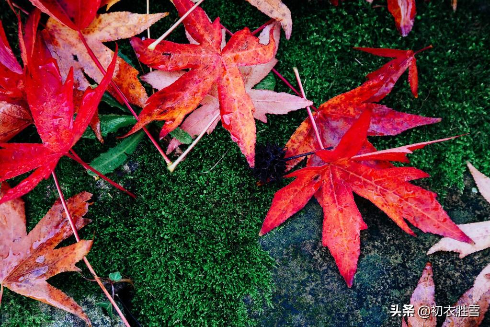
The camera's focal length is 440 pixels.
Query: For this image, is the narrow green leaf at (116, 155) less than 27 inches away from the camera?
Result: Yes.
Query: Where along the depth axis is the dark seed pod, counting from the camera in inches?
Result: 11.6 inches.
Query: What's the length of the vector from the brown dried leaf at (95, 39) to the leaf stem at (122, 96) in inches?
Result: 1.7 inches.
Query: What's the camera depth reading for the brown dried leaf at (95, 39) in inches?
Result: 11.5 inches.
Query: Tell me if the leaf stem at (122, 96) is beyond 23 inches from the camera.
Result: No.
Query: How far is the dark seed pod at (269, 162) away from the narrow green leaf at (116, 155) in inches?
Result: 4.2 inches.
